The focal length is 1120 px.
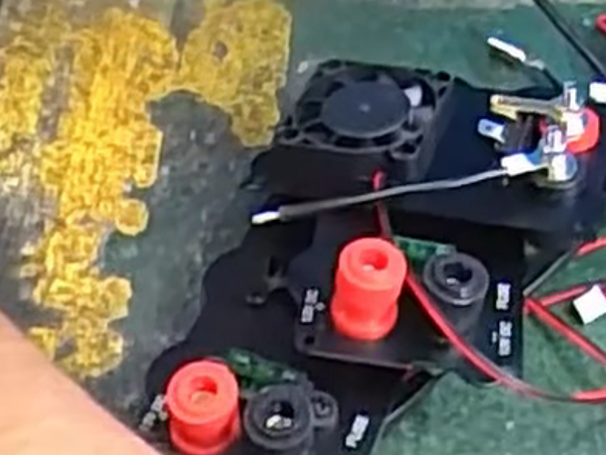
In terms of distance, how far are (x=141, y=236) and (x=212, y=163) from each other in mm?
31

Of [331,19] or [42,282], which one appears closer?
[42,282]

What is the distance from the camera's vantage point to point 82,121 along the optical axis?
1.141 ft

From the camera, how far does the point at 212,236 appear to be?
0.322m

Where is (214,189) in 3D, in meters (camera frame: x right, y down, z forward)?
(-0.026, -0.011, 0.332)

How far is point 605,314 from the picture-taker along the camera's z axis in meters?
0.297

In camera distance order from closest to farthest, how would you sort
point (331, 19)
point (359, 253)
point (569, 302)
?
point (359, 253) < point (569, 302) < point (331, 19)

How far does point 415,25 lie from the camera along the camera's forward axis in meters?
0.366

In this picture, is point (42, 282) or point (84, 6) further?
point (84, 6)

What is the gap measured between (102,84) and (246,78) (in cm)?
4.4

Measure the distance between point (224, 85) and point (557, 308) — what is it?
0.127 metres

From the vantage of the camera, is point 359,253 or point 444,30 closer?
point 359,253

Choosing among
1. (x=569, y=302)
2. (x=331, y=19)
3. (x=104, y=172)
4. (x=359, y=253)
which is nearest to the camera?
(x=359, y=253)

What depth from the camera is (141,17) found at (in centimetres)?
37.3

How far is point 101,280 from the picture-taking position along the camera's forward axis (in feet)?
1.041

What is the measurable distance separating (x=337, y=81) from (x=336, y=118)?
0.056 ft

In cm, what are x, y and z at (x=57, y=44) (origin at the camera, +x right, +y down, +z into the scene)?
(-7.8, -5.9, 36.7)

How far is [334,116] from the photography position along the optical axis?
300 mm

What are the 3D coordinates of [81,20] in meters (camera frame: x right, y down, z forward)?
(-0.072, -0.068, 0.373)

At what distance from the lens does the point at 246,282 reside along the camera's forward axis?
30.0 cm

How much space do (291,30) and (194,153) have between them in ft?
0.196

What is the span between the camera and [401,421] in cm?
28.7

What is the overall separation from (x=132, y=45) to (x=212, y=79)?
3.0 cm
